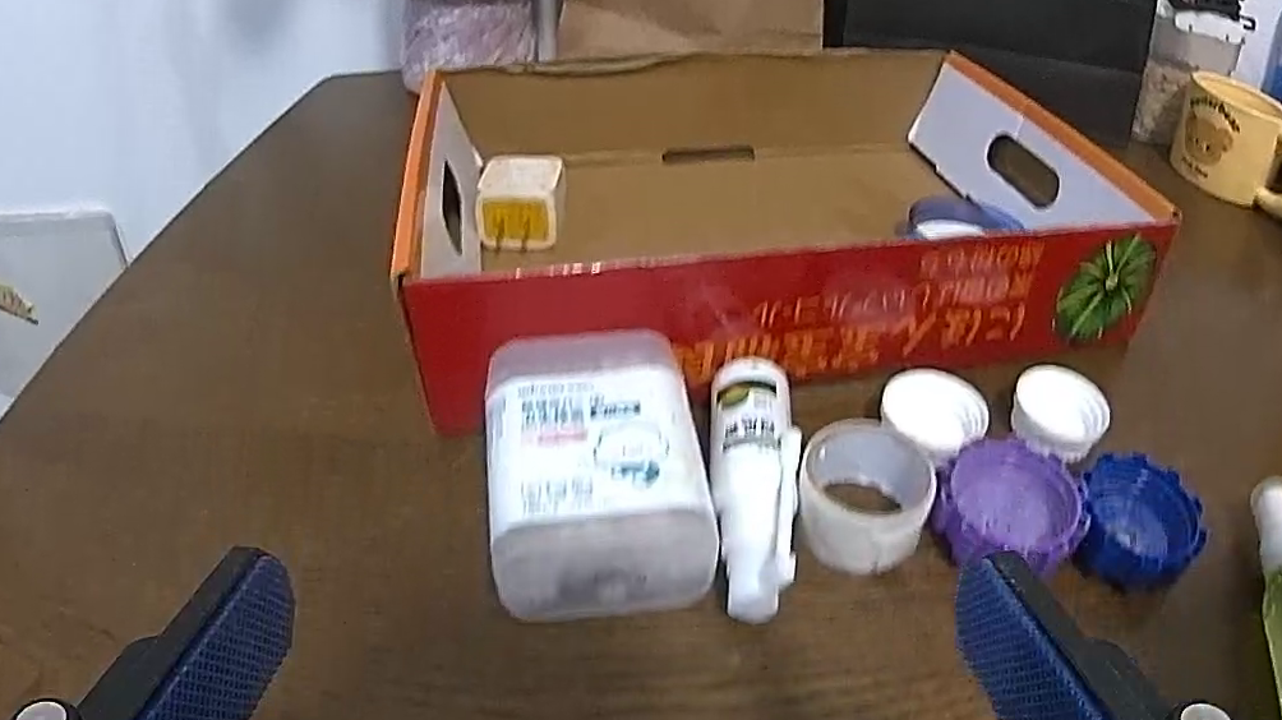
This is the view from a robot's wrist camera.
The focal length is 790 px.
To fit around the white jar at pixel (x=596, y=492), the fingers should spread 6.1 cm.
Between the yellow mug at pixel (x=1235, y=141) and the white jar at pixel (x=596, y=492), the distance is 54.1 cm.
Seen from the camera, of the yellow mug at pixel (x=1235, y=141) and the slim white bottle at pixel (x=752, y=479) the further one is the yellow mug.
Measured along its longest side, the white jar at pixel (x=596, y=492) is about 9.0 cm.
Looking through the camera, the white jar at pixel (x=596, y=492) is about 20.9 cm away.
